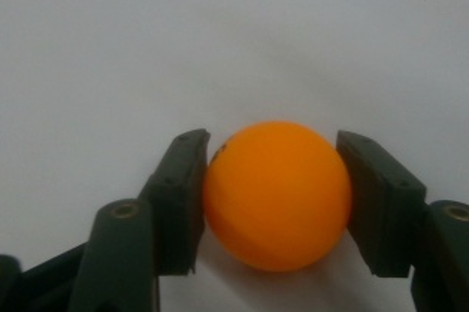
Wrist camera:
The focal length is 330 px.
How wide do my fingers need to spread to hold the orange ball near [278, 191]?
About 1.4 inches.

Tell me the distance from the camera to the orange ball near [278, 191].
About 2.9 inches.

